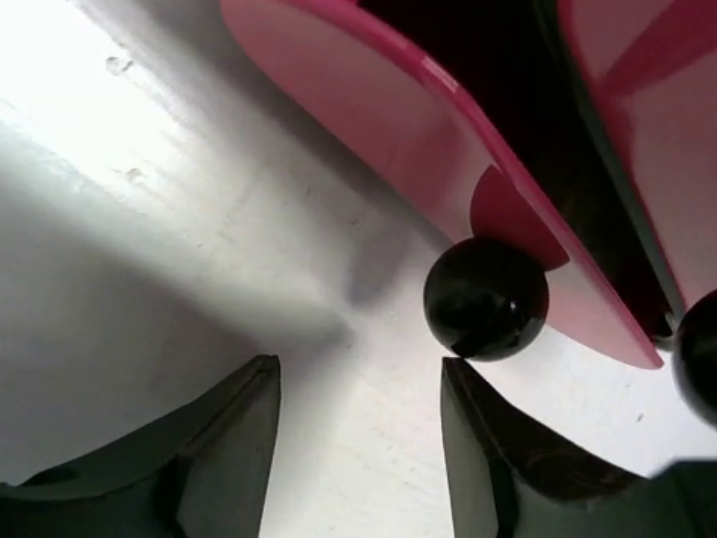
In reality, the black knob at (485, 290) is 0.028 metres wide.
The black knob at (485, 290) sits 0.127 metres from the camera.
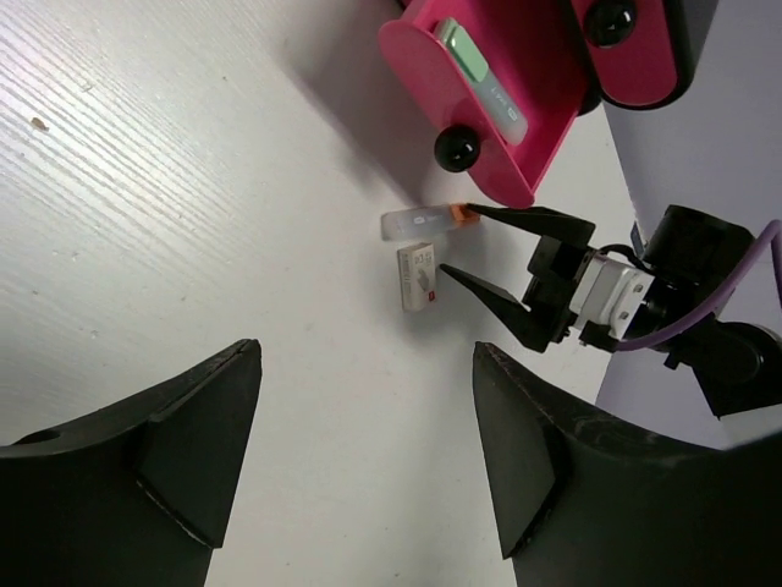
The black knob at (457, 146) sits 0.307 metres from the camera.
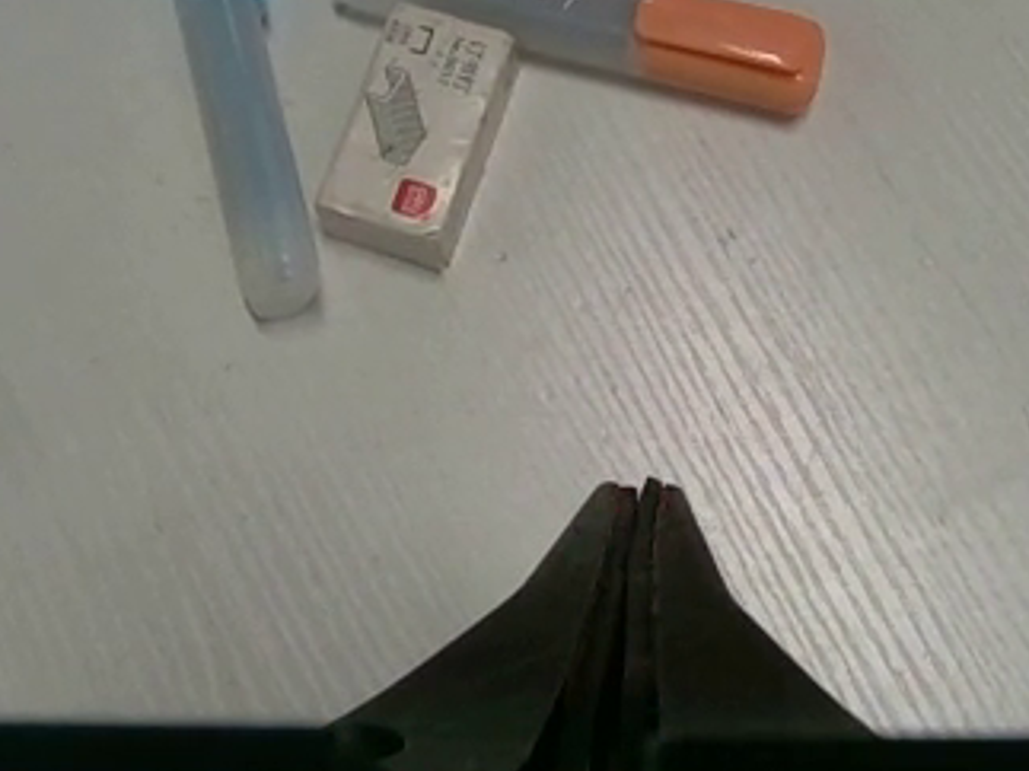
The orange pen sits 0.291 metres from the camera.
